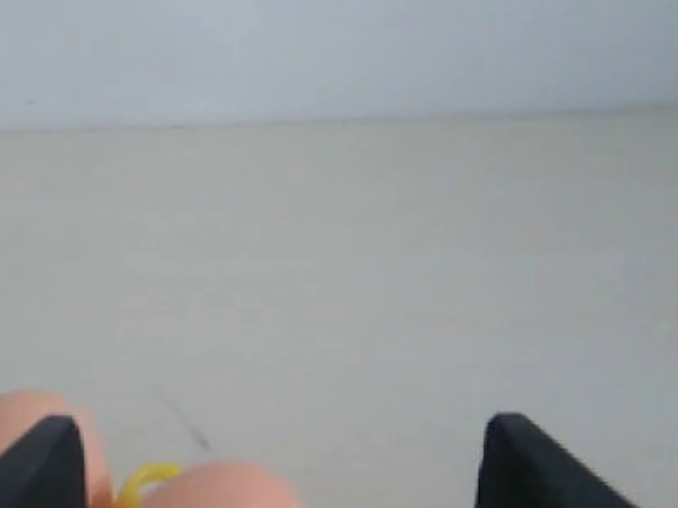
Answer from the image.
What is the depth value of the point at x=193, y=373, in centimetres? Digits only.
Answer:
30
For the point at x=342, y=239 and the point at x=579, y=44, which is farther from the camera?
Answer:
point at x=579, y=44
The point at x=113, y=305 — depth, in centimetres? Digits only.
Answer:
34
Camera-to-point at x=526, y=211 range, in centimetres? Digits only.
Answer:
39
What's the distance from my viewpoint to the point at x=624, y=216, in centimetres? Digits only.
Answer:
38
How far does the camera sit from the point at x=535, y=172, in centimetres? Digits only.
Answer:
42
Distance, the point at x=526, y=211 to the point at x=624, y=216, in centimetres? Digits only.
Answer:
4
